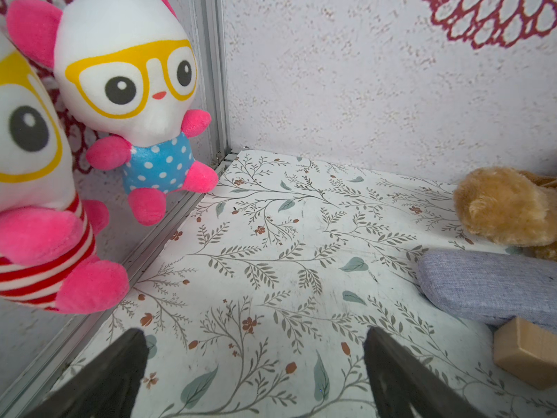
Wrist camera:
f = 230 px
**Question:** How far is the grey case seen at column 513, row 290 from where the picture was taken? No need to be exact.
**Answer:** 21 cm

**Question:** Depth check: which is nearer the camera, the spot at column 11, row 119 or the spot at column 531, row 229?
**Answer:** The spot at column 11, row 119

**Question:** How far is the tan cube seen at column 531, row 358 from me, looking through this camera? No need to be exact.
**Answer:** 18 cm

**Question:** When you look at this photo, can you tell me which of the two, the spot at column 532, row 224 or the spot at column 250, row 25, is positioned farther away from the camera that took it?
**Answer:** The spot at column 250, row 25

